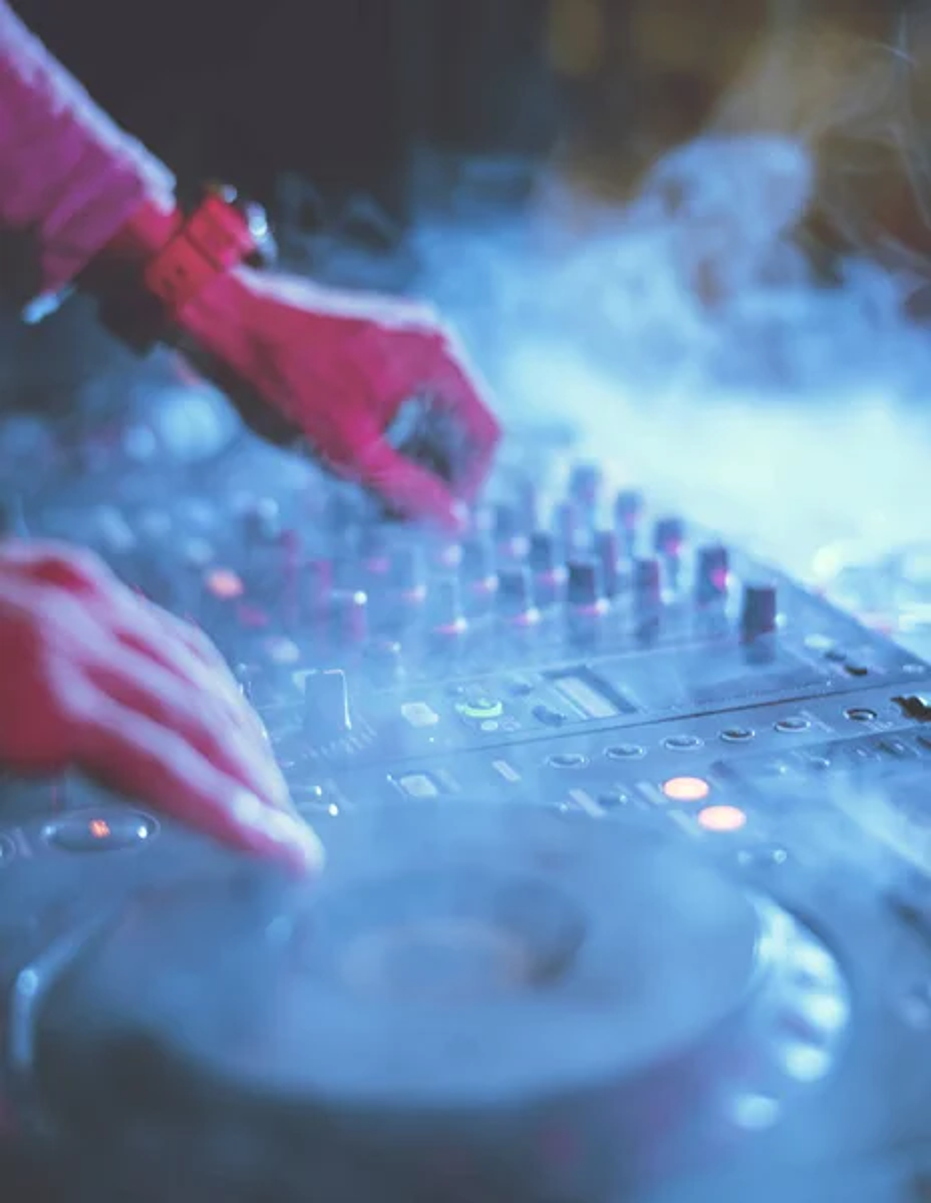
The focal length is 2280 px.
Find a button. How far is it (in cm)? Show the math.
Pixel: (99, 833)
Opposite edges: (43, 835), (157, 829)
Span in the image = √((157 − 43)² + (835 − 829)²) = 114 px
Physical span ≈ 2.6 cm
Distance = focal length × physical span ÷ span in the image = 2280 × 2.6 ÷ 114 = 52.0 cm
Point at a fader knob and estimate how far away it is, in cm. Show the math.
Pixel: (326, 706)
Opposite edges: (326, 668), (328, 742)
Span in the image = √((328 − 326)² + (742 − 668)²) = 74 px
Physical span ≈ 1.9 cm
Distance = focal length × physical span ÷ span in the image = 2280 × 1.9 ÷ 74 = 58.5 cm
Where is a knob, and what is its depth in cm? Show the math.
Pixel: (584, 602)
Opposite edges: (582, 560), (586, 642)
Span in the image = √((586 − 582)² + (642 − 560)²) = 82 px
Physical span ≈ 2.4 cm
Distance = focal length × physical span ÷ span in the image = 2280 × 2.4 ÷ 82 = 66.7 cm
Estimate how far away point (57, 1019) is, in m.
0.449
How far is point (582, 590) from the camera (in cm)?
66.7
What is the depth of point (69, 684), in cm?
46.4
